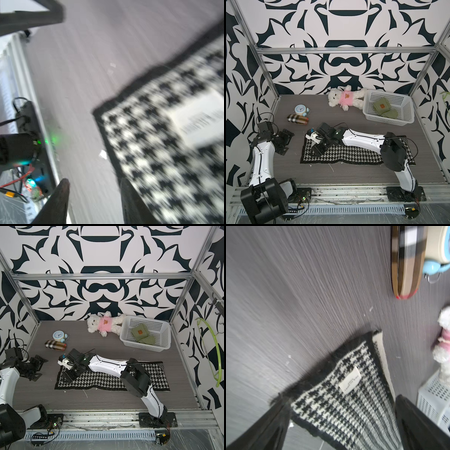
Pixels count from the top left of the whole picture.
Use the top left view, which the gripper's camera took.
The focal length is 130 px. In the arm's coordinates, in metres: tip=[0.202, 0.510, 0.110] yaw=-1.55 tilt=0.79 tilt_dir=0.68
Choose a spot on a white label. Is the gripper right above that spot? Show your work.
White label: pixel (203, 118)
Spot straight below the gripper: (135, 160)
Error right in the image: about 0.077 m
Error up in the image: about 0.049 m
Image right, in the arm's axes = (cos(yaw), sin(yaw)) = (cos(-1.55), sin(-1.55)) = (0.021, -1.000)
Image up, in the arm's axes = (-sin(yaw), cos(yaw)) = (1.000, 0.021)
Move = error right * image right + error up * image up = 0.077 * (0.021, -1.000) + 0.049 * (1.000, 0.021) = (0.051, -0.076) m
New position = tip + move = (0.202, 0.510) + (0.051, -0.076) = (0.253, 0.434) m
Distance to move = sqrt(0.051^2 + (-0.076)^2) = 0.092 m
Lined up (within 0.02 m)? 0.092 >= 0.02, so no
